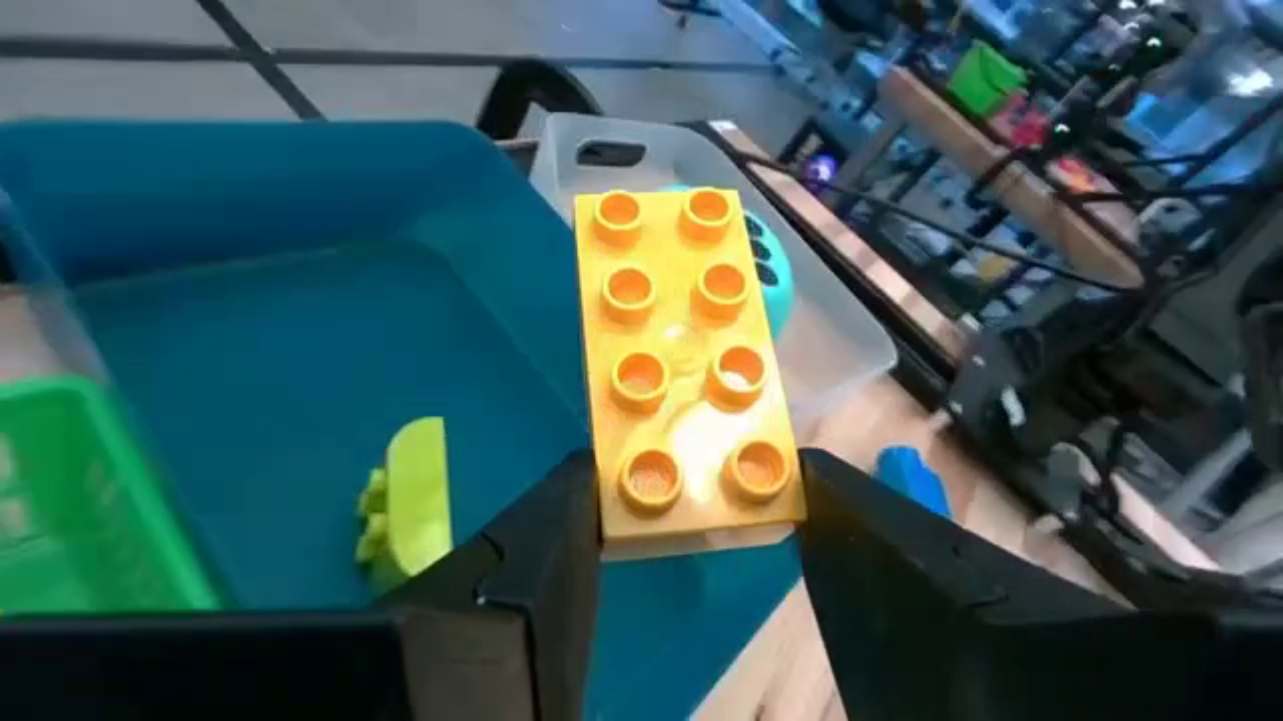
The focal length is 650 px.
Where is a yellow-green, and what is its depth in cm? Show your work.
Pixel: (403, 507)
Edge pixels: (359, 504), (448, 504)
Size in the image = 448 - 359 = 89 px
Real size ≈ 3.0 cm
Distance from the camera = focal length × real size / size in the image = 650 × 3.0 / 89 = 21.9 cm
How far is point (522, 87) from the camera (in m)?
0.470
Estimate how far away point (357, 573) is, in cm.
22.3
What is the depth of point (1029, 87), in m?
1.661
